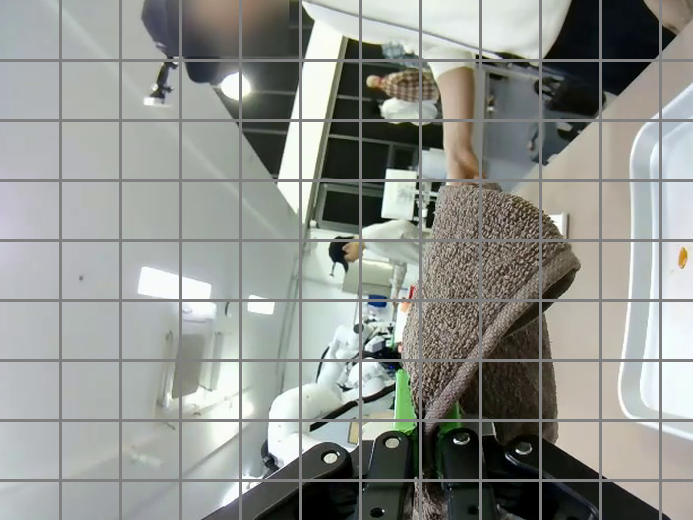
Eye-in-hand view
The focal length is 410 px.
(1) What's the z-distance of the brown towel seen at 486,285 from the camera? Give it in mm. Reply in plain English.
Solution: Roughly 116 mm from the viewpoint.
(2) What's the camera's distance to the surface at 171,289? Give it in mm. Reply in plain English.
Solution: 2737 mm, roughly.
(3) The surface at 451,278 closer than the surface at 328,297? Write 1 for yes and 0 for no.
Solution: 1
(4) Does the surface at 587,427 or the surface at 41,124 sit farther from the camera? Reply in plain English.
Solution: Probably the surface at 41,124.
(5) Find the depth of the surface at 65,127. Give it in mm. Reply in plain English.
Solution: 1535 mm.
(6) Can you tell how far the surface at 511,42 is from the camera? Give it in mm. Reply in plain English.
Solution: It's 564 mm away.
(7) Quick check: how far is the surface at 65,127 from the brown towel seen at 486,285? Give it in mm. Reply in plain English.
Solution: I get 2052 mm.
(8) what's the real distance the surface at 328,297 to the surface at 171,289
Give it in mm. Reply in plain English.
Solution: It's about 3561 mm.
